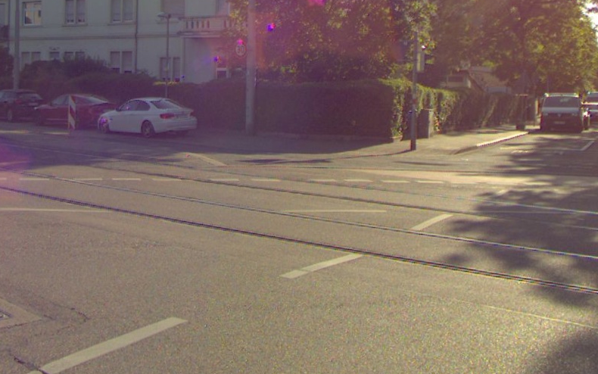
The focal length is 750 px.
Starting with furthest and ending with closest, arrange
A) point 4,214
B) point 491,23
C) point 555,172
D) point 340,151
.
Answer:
point 491,23
point 340,151
point 555,172
point 4,214

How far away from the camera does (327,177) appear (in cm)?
1383

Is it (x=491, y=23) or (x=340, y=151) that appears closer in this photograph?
(x=340, y=151)

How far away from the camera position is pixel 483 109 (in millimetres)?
42983

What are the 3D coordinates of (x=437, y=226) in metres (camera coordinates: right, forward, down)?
(1.53, 9.14, 0.41)

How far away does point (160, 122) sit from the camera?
25.8 m

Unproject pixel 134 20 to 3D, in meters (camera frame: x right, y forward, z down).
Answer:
(-11.67, 51.55, -11.35)

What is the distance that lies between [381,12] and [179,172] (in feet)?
66.0

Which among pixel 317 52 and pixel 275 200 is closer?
pixel 275 200

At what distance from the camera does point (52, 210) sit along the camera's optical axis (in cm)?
881

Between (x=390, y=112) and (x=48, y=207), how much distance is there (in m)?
18.2

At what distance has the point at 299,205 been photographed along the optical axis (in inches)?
411

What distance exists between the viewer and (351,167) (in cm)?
1569

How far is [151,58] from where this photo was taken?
168 feet

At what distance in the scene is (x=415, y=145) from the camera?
78.7 feet

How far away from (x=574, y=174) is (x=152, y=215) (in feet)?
33.7

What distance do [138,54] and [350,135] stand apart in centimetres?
2999

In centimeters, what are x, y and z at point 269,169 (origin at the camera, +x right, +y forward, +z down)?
(-61, 1465, -32)

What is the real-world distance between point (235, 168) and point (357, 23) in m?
17.4

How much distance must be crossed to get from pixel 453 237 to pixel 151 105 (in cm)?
1886

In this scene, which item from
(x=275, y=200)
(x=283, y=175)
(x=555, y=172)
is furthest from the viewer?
(x=555, y=172)

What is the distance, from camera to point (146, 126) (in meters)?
26.2

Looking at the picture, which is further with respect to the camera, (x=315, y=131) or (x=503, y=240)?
(x=315, y=131)
